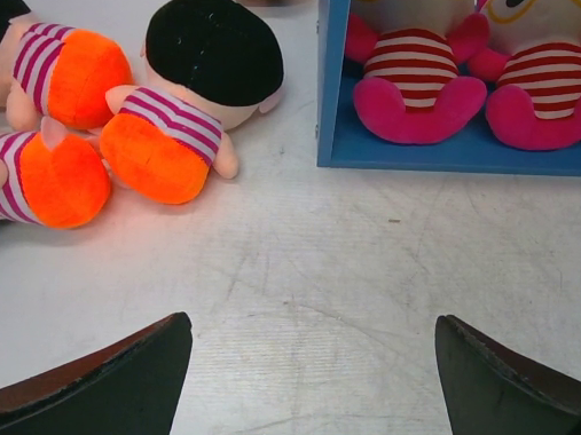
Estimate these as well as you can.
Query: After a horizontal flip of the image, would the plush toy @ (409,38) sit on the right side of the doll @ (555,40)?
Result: yes
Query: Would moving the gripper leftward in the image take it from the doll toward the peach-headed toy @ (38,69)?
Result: yes
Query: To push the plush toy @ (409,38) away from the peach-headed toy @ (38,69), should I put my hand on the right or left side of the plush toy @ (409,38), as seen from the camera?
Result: left
